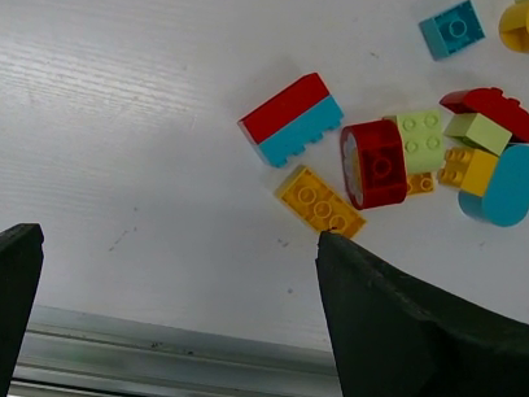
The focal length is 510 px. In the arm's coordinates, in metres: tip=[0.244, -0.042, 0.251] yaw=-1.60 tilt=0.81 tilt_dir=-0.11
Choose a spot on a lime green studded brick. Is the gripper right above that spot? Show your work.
Lime green studded brick: pixel (472, 129)
Where the gripper would land: (164, 180)
Offset right in the picture ≈ 0.223 m
Offset up in the picture ≈ 0.042 m
Picture right, in the arm's axes = (cos(yaw), sin(yaw)) = (cos(-1.60), sin(-1.60)) = (-0.029, -1.000)
Picture up, in the arm's axes = (-sin(yaw), cos(yaw)) = (1.000, -0.029)
Move = offset right * picture right + offset up * picture up = 0.223 * (-0.029, -1.000) + 0.042 * (1.000, -0.029) = (0.036, -0.224) m
New position = tip + move = (0.244, -0.042) + (0.036, -0.224) = (0.280, -0.266) m
Distance to move = sqrt(0.036^2 + (-0.224)^2) = 0.227 m
Lined up (within 0.02 m)? 0.227 >= 0.02, so no
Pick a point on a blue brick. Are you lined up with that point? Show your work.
Blue brick: pixel (454, 29)
Where the gripper would land: (164, 180)
Offset right in the picture ≈ 0.216 m
Offset up in the picture ≈ 0.116 m
Picture right, in the arm's axes = (cos(yaw), sin(yaw)) = (cos(-1.60), sin(-1.60)) = (-0.029, -1.000)
Picture up, in the arm's axes = (-sin(yaw), cos(yaw)) = (1.000, -0.029)
Move = offset right * picture right + offset up * picture up = 0.216 * (-0.029, -1.000) + 0.116 * (1.000, -0.029) = (0.110, -0.219) m
New position = tip + move = (0.244, -0.042) + (0.110, -0.219) = (0.354, -0.261) m
Distance to move = sqrt(0.110^2 + (-0.219)^2) = 0.245 m
Lined up (within 0.02 m)? 0.245 >= 0.02, so no
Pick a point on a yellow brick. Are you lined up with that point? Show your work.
Yellow brick: pixel (305, 193)
Where the gripper would land: (164, 180)
Offset right in the picture ≈ 0.104 m
Offset up in the picture ≈ -0.008 m
Picture right, in the arm's axes = (cos(yaw), sin(yaw)) = (cos(-1.60), sin(-1.60)) = (-0.029, -1.000)
Picture up, in the arm's axes = (-sin(yaw), cos(yaw)) = (1.000, -0.029)
Move = offset right * picture right + offset up * picture up = 0.104 * (-0.029, -1.000) + (-0.008) * (1.000, -0.029) = (-0.011, -0.104) m
New position = tip + move = (0.244, -0.042) + (-0.011, -0.104) = (0.233, -0.146) m
Distance to move = sqrt((-0.011)^2 + (-0.104)^2) = 0.105 m
Lined up (within 0.02 m)? 0.105 >= 0.02, so no
